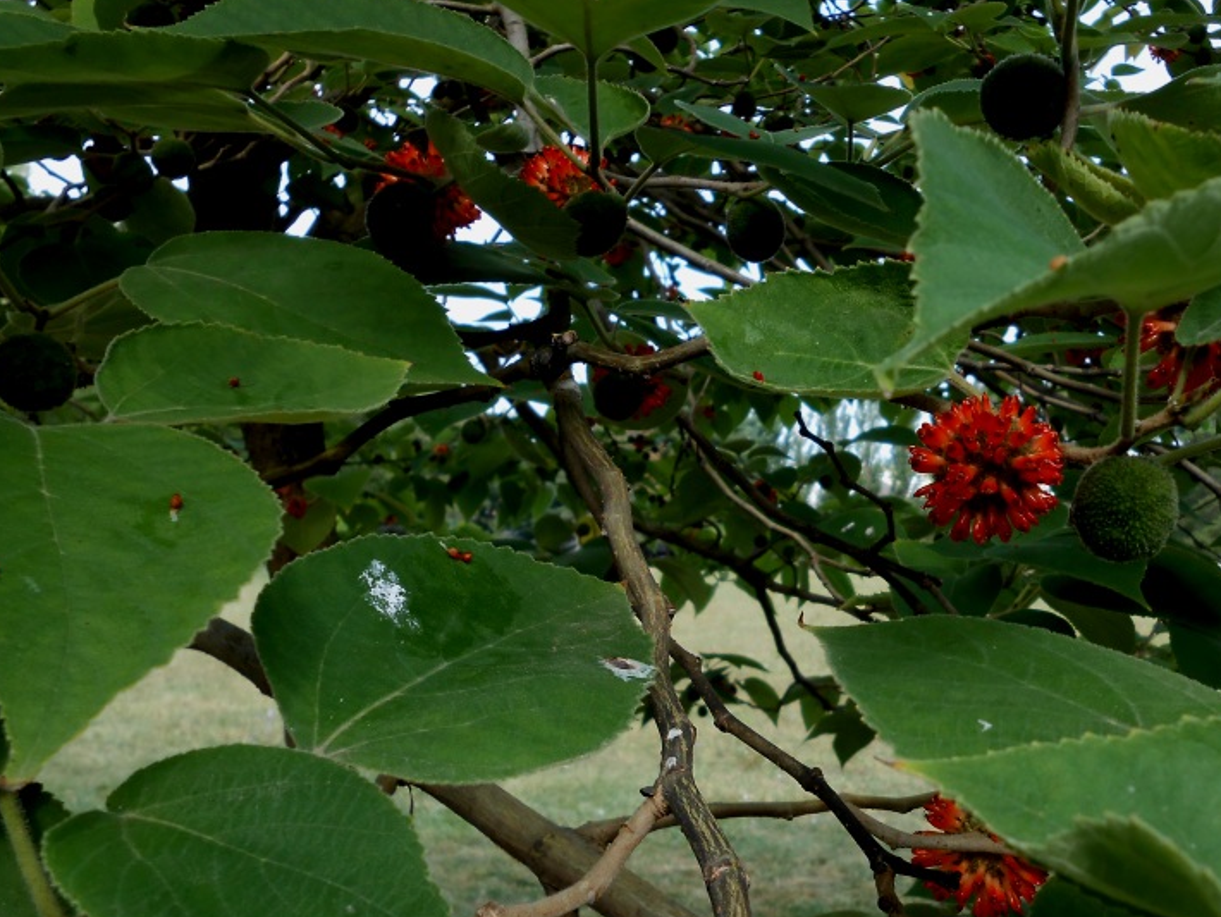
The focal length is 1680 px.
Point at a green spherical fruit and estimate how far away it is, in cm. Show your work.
Position in the image: (1125, 508)
Opposite edges: (1079, 539), (1171, 479)
Size in pixels = sqrt((1171 - 1079)^2 + (539 - 479)^2) = 110 px
True size: about 2.0 cm
Distance from the camera = focal length * true size / size in pixels = 1680 * 2.0 / 110 = 30.5 cm
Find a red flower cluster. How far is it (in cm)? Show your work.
Position in the image: (987, 468)
Opposite edges: (912, 468), (1060, 460)
Size in pixels = sqrt((1060 - 912)^2 + (468 - 460)^2) = 148 px
True size: about 3.2 cm
Distance from the camera = focal length * true size / size in pixels = 1680 * 3.2 / 148 = 36.3 cm
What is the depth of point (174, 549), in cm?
25.1
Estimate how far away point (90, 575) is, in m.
0.24
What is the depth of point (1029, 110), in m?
0.34
